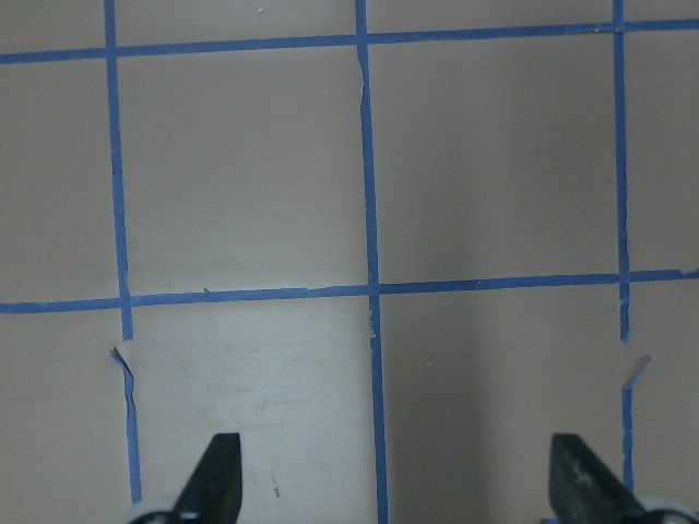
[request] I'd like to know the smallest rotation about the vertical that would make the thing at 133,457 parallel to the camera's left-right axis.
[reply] 84 degrees
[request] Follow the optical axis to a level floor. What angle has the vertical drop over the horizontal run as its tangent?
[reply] 88 degrees
